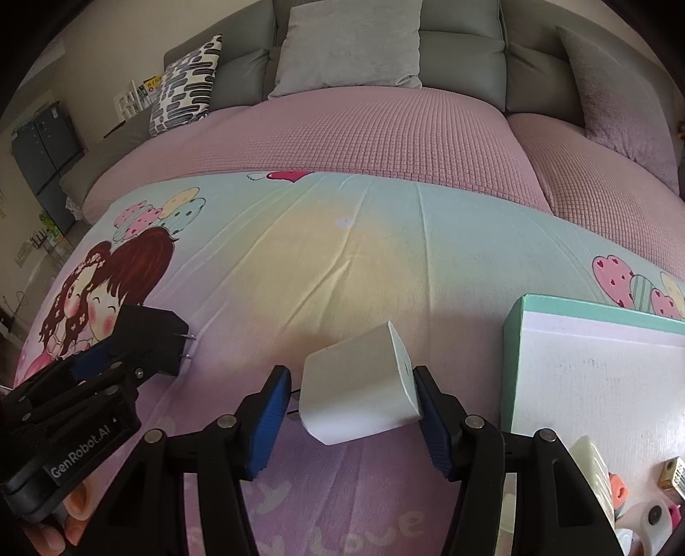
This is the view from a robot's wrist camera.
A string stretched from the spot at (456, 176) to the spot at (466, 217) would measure 0.09 m.
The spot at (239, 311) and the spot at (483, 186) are 0.26 m apart.
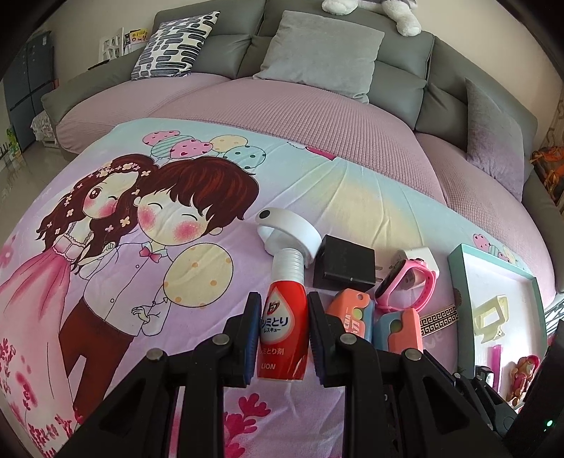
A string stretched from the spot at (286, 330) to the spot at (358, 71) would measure 0.80 m.
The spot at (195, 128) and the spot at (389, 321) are 0.40 m apart.
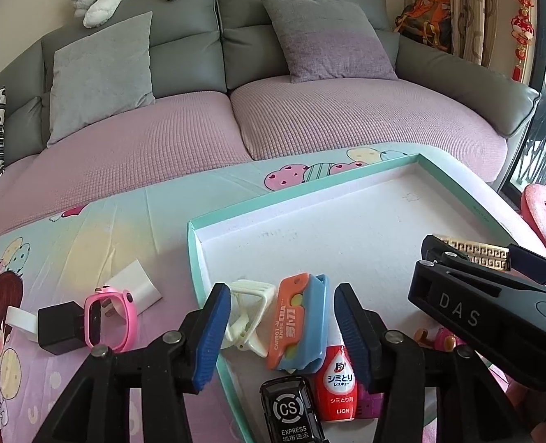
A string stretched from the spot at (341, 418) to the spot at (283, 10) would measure 0.96 m.
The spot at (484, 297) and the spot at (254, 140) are 0.45 m apart.
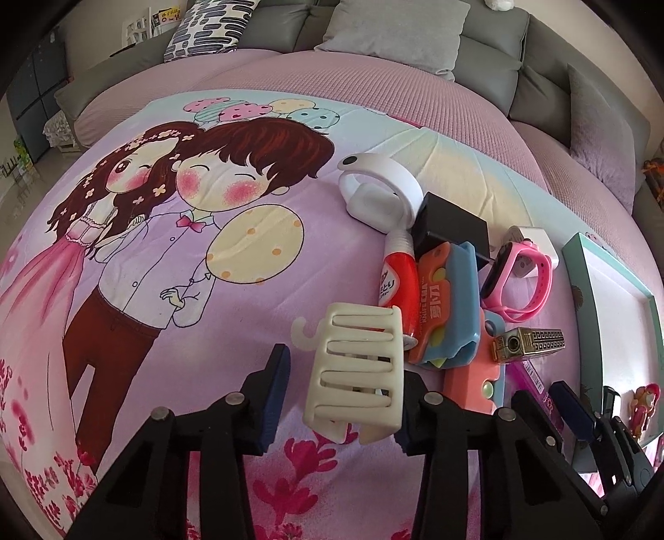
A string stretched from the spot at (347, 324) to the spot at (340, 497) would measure 0.09 m.
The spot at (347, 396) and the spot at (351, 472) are 0.06 m apart.
